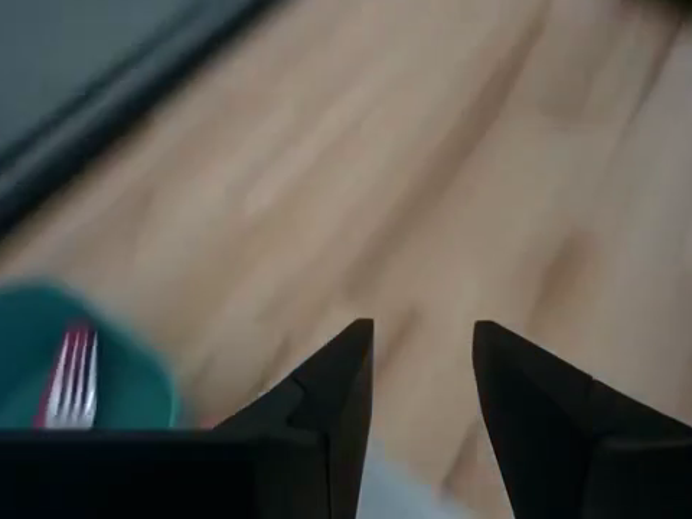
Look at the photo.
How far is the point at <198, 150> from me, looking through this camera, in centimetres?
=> 43.3 centimetres
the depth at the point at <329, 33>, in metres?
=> 0.499 metres
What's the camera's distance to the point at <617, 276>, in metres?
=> 0.372 metres
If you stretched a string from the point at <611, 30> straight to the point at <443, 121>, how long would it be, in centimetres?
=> 24.9 centimetres
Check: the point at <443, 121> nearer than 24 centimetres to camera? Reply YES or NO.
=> NO
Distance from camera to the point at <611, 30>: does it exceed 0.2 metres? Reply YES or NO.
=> YES
